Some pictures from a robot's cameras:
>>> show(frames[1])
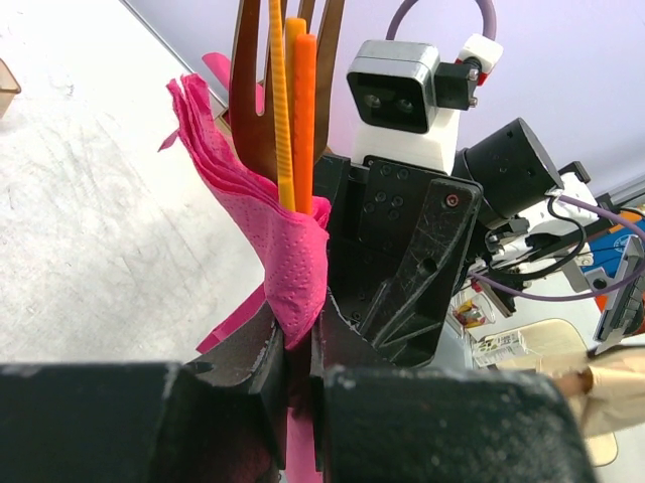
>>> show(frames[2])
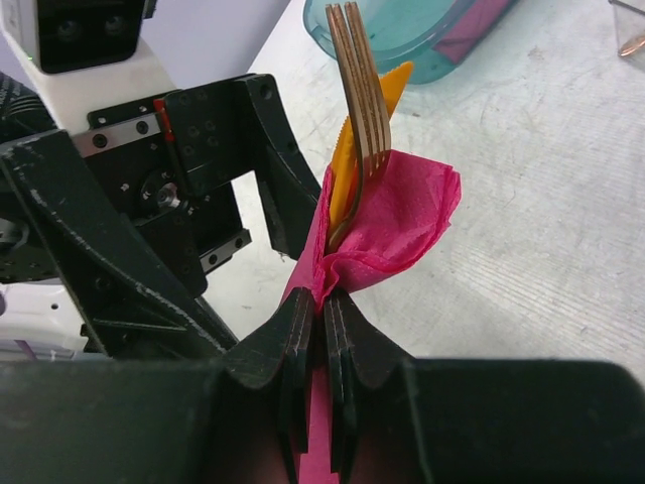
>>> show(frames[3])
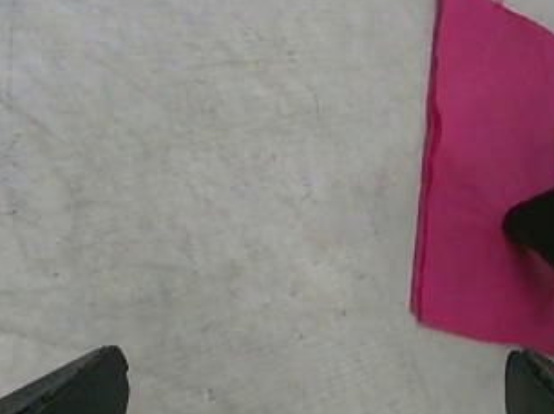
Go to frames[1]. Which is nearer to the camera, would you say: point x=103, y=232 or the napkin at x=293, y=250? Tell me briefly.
the napkin at x=293, y=250
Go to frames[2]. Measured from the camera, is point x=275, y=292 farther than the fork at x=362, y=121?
Yes.
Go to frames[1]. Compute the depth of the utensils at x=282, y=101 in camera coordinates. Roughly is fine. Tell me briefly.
About 10 cm.
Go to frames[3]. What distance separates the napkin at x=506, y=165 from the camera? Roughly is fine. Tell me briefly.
Somewhere near 38 cm.
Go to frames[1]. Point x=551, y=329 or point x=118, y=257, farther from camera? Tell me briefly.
point x=551, y=329
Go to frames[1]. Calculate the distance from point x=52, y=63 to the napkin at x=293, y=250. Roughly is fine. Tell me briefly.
Close to 51 cm.
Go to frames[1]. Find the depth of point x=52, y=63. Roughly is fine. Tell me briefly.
Roughly 46 cm from the viewpoint.
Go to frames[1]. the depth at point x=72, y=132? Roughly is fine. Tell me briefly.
Around 43 cm.
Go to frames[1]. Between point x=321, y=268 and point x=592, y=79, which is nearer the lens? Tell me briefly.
Pretty sure it's point x=321, y=268.
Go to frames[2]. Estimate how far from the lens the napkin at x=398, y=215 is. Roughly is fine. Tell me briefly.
Close to 14 cm.
